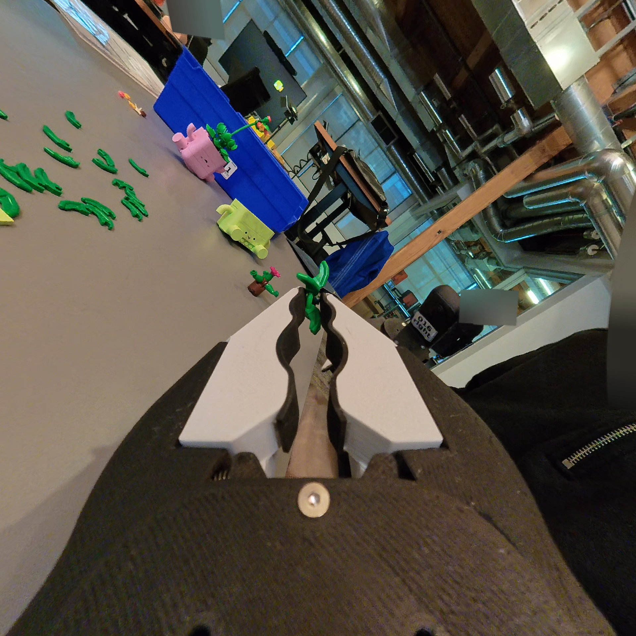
[request] Is the surface at 302,451 more in the foreground than the surface at 306,264?
[reply] Yes
[request] Does the surface at 16,163 lie beyond 8cm of the camera?
[reply] Yes
[request] Depth to the surface at 223,377, please.
[reply] ~8.1cm
[request] Of the two, the surface at 559,223 and the surface at 530,404, which one is farther back?
[reply] The surface at 559,223
[request] how far away is the surface at 520,374 from the camera in this shot
[reply] ~32.2cm
[request] Determine the distance from the surface at 16,163 to the surface at 302,451.
[reply] ~26.3cm
[request] The surface at 223,377 is how far from the surface at 559,223?
[reply] ~396.8cm
